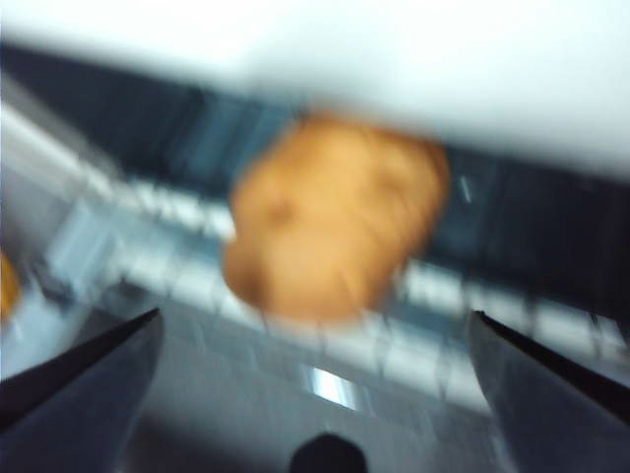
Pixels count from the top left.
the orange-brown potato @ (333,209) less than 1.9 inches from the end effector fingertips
yes
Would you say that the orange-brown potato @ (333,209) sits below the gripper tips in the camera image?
no
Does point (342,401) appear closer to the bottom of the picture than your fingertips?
yes
